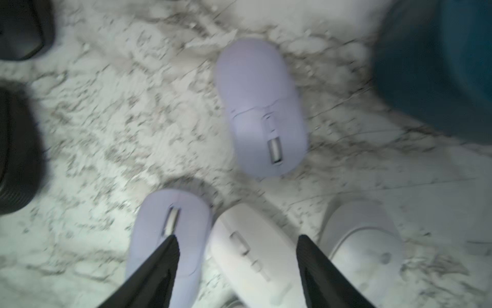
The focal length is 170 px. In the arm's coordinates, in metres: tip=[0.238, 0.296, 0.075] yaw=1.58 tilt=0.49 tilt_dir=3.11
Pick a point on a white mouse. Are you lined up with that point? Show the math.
White mouse: pixel (250, 256)
Where the gripper would land: (240, 218)
Gap right in the picture: about 0.008 m
Gap up in the picture: about -0.025 m
Picture right, in the arm's axes = (cos(yaw), sin(yaw)) = (cos(1.58), sin(1.58)) = (-0.009, 1.000)
Picture up, in the arm's axes = (-sin(yaw), cos(yaw)) = (-1.000, -0.009)
Move = gap right * picture right + gap up * picture up = 0.008 * (-0.009, 1.000) + (-0.025) * (-1.000, -0.009) = (0.025, 0.008) m
Goal = tip + move = (0.238, 0.296) + (0.025, 0.008) = (0.263, 0.304) m
Distance to move = sqrt(0.025^2 + 0.008^2) = 0.026 m
Lined up (within 0.02 m)? 0.026 >= 0.02, so no
